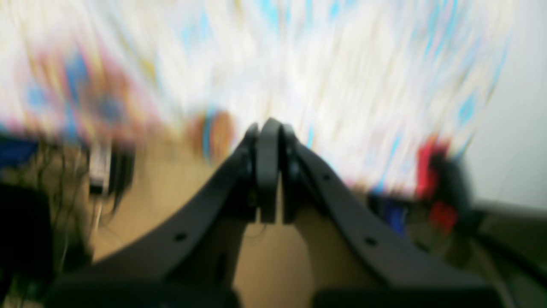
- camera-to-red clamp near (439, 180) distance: 216 mm
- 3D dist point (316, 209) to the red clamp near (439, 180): 197 mm
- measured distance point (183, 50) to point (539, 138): 386 mm
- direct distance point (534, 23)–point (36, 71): 406 mm
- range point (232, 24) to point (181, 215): 139 mm
